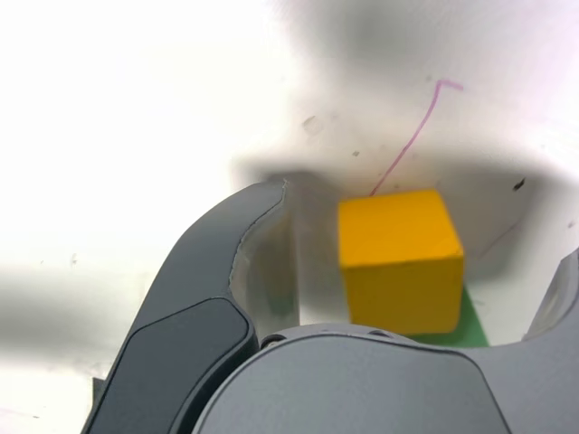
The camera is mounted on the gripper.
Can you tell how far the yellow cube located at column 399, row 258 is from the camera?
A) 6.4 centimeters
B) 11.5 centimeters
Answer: B) 11.5 centimeters
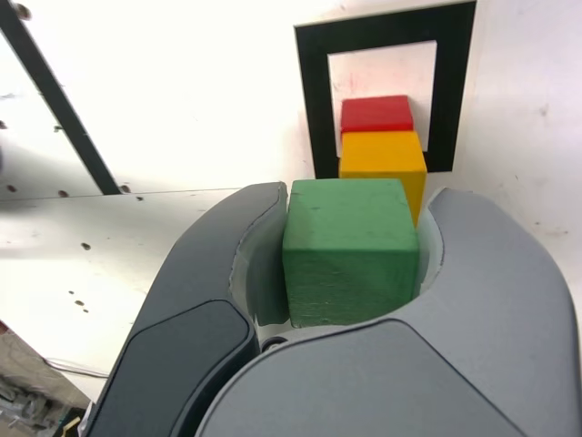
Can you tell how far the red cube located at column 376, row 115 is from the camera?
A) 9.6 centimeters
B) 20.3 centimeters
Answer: B) 20.3 centimeters
